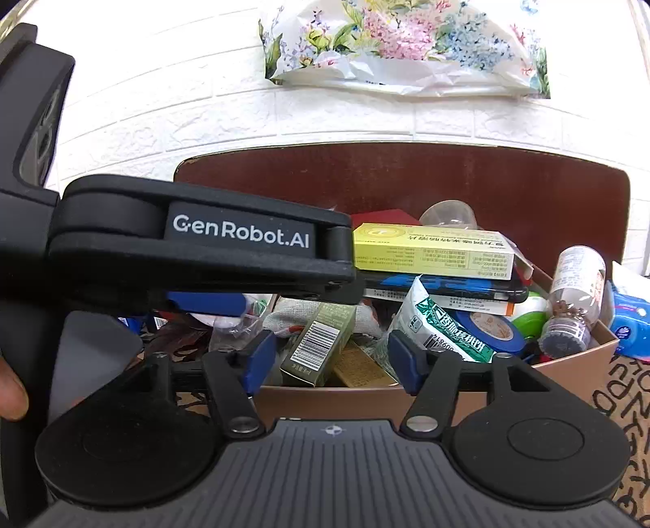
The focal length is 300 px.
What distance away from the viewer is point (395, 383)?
17.2cm

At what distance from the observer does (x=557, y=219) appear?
1.378ft

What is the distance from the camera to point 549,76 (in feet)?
1.205

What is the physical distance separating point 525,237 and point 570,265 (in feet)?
0.946

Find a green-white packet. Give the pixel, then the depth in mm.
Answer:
[443, 325], 165 mm

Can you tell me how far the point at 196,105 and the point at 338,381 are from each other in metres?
0.448

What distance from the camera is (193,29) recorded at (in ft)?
1.154

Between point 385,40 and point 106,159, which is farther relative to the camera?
point 106,159

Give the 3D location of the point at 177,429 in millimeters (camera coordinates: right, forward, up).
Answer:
(-32, 51, -35)

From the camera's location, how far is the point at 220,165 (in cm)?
41.8

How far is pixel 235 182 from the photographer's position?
425mm

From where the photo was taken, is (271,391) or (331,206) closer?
(271,391)

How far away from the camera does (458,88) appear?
37.2cm

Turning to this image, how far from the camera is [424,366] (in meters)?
0.091

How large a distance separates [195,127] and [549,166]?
57.8cm

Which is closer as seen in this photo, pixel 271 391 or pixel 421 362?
pixel 421 362

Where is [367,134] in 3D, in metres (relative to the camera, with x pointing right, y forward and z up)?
(0.052, 0.420, 0.190)

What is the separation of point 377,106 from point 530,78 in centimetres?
25.0
